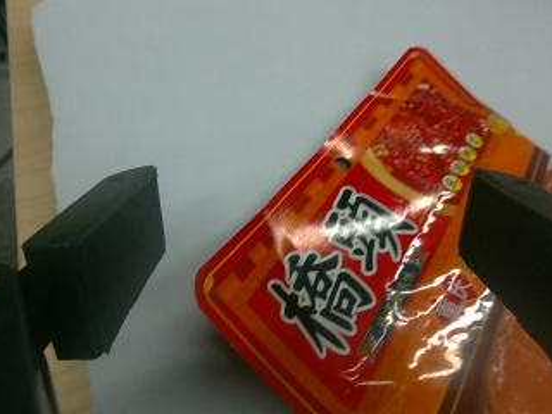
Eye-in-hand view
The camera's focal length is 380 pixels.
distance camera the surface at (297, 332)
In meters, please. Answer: 0.115 meters.
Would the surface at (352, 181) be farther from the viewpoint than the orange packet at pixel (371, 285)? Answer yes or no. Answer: Yes.
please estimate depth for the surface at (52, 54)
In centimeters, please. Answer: 17.3 centimeters.
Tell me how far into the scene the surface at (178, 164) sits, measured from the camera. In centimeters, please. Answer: 15.1 centimeters.
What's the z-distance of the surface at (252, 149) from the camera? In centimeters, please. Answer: 16.2 centimeters.
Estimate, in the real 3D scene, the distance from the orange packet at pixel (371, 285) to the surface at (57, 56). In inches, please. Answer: 6.7 inches.
